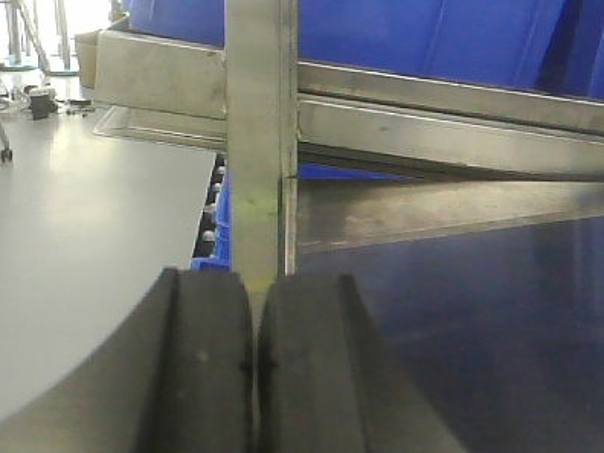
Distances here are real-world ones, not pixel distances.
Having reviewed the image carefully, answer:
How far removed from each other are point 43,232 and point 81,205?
22.4cm

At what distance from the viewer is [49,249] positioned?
207.1cm

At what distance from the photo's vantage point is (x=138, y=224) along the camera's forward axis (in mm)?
2249

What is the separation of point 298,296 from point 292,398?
20 millimetres

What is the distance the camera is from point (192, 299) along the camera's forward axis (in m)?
0.108

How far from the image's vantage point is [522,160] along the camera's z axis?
688 mm

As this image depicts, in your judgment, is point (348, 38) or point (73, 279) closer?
point (348, 38)

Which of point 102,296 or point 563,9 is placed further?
point 102,296

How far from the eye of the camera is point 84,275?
1941 mm

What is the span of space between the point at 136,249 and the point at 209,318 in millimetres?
2035

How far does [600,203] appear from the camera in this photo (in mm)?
635

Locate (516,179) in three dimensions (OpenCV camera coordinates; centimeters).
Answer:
(18.9, -4.3, 69.9)

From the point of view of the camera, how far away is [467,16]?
752 mm

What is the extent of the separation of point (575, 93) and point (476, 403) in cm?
50.7

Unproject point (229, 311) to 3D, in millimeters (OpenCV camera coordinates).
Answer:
(-10, 12, 106)

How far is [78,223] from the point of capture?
2.249 m

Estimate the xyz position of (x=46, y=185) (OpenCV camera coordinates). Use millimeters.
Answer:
(-870, -137, 2539)

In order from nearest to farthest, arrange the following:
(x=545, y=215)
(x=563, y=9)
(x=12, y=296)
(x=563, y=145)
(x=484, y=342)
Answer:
(x=484, y=342) < (x=545, y=215) < (x=563, y=145) < (x=563, y=9) < (x=12, y=296)

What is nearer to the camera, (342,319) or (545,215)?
(342,319)

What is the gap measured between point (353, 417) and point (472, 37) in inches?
28.67

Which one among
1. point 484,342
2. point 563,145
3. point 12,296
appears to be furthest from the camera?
point 12,296

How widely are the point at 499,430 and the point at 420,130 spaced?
1.177ft

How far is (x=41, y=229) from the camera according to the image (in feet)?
7.193
